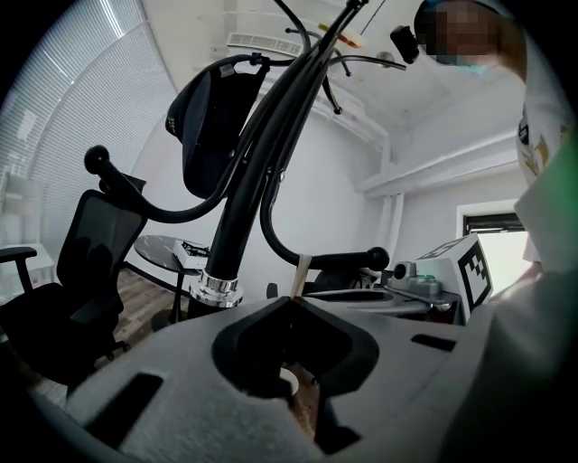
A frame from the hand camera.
(1) Please identify which of point (344, 174) and the black cap @ (212, 118) is nearest the camera.
Solution: The black cap @ (212, 118)
(2) Which has the larger distance to the camera, point (359, 243) or point (258, 306)?
Solution: Point (359, 243)
(3) Which one's nearer, point (265, 187) or point (297, 222)?
Solution: Point (265, 187)
(4) Range to point (343, 197) (meters)?
Solution: Approximately 1.73 metres
(5) Say whether point (406, 174) is located less than 0.64 metres from the camera that shot this. Answer yes or no.
Solution: No
